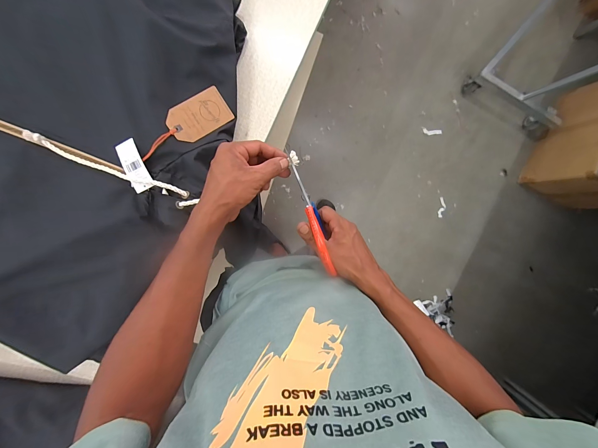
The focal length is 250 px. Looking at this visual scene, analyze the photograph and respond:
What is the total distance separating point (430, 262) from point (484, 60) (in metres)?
1.07

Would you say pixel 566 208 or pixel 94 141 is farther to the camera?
pixel 566 208

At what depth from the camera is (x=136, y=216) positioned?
407mm

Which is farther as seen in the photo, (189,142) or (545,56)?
(545,56)

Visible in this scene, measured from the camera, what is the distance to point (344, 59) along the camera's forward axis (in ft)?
3.99

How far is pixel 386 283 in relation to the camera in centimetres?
34.8

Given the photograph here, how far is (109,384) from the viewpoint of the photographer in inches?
9.43

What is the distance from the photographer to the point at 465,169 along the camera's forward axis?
1.34 metres

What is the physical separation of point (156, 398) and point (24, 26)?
52.4cm

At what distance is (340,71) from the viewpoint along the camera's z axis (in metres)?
1.23

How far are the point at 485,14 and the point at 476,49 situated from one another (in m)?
0.17

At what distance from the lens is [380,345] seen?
23.5 cm

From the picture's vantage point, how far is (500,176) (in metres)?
1.35

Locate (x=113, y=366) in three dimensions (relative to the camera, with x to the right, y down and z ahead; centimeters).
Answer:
(-18.1, 13.9, 24.7)

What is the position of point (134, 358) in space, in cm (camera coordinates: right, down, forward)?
(-16.3, 13.3, 24.9)

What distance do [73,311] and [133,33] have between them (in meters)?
0.43

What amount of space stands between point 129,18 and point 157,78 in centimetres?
8.0

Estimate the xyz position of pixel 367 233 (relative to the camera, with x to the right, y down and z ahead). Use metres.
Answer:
(0.355, 0.049, 1.312)

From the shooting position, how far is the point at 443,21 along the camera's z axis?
124.2 centimetres

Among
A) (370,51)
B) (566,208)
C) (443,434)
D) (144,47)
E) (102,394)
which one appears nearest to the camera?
(443,434)

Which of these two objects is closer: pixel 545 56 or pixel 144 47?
pixel 144 47

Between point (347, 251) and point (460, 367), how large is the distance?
0.618ft

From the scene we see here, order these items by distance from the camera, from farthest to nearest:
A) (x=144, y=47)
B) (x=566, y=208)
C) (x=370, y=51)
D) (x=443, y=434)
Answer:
(x=566, y=208), (x=370, y=51), (x=144, y=47), (x=443, y=434)
